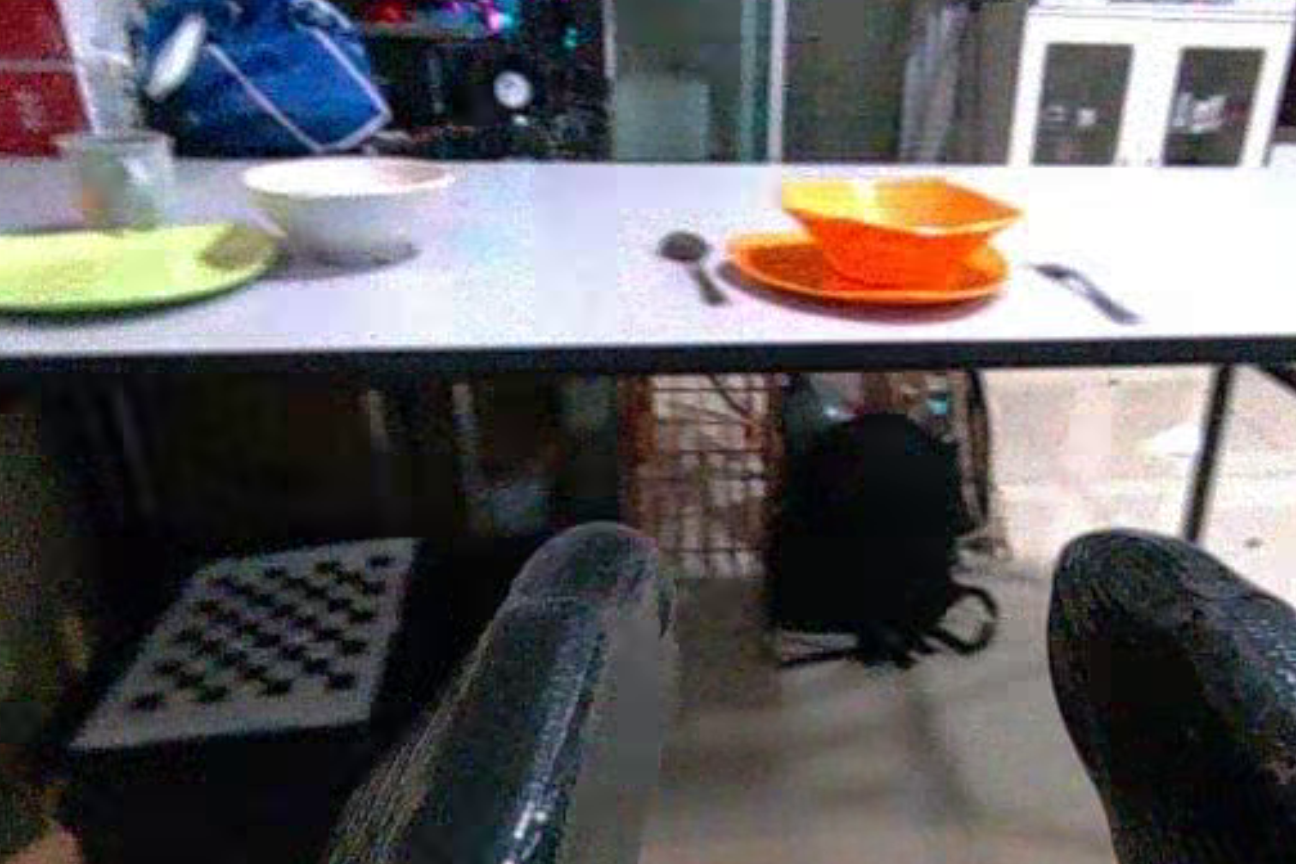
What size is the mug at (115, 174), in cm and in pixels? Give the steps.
Actual span ≈ 6.9 cm
Opposite edges: (115, 135), (115, 227)
Span in pixels = 227 − 135 = 92 px
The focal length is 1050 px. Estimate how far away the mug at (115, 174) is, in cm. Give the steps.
Depth = focal length × actual span ÷ span in pixels = 1050 × 6.9 ÷ 92 = 78.8 cm
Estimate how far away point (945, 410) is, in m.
1.470
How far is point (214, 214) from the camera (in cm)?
87.3
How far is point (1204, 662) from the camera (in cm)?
7.3
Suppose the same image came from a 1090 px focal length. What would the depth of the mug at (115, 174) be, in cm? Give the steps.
Depth = focal length × actual span ÷ span in pixels = 1090 × 6.9 ÷ 92 = 81.8 cm
